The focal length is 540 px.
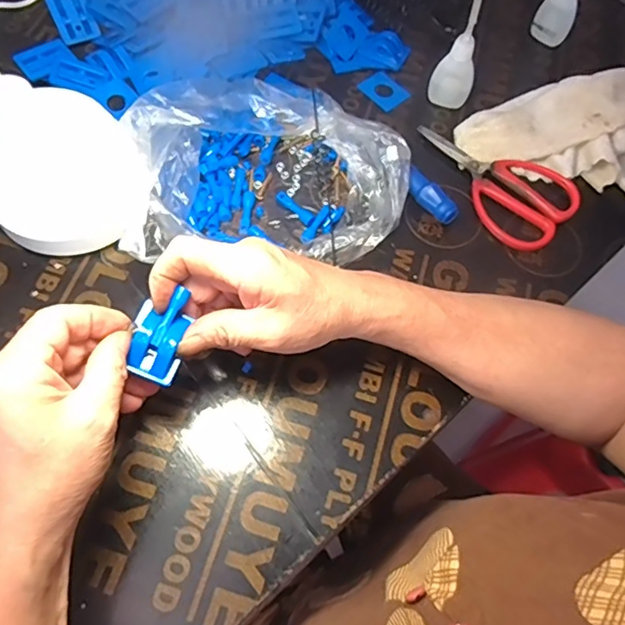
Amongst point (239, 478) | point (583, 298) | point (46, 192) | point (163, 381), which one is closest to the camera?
point (163, 381)

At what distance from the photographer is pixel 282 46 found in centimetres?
50.4

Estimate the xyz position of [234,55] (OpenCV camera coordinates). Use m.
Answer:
(-0.071, -0.234, 0.494)

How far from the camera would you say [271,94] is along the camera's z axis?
0.474 m

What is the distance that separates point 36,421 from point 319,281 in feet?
0.548

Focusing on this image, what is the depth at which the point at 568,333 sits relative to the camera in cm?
35.0

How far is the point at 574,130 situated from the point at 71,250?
42.0cm

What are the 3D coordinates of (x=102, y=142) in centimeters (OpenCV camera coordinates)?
(-16.8, -13.7, 43.7)

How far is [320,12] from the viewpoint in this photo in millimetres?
506

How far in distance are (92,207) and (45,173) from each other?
0.151 feet

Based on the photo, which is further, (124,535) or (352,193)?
(352,193)

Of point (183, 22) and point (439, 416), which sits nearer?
point (439, 416)

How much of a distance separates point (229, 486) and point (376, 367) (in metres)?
0.128

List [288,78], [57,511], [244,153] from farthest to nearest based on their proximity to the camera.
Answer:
[288,78] > [244,153] > [57,511]

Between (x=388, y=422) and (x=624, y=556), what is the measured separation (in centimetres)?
16.2

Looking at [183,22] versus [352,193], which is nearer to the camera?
[352,193]

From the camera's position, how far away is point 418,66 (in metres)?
0.528

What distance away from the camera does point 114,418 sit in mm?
273

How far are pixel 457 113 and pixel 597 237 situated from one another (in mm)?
167

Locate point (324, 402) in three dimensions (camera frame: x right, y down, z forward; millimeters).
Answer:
(8, 62, 375)

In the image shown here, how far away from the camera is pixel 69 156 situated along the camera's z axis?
16.90 inches

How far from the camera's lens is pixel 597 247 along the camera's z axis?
444 millimetres

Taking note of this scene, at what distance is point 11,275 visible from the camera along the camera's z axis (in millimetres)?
404
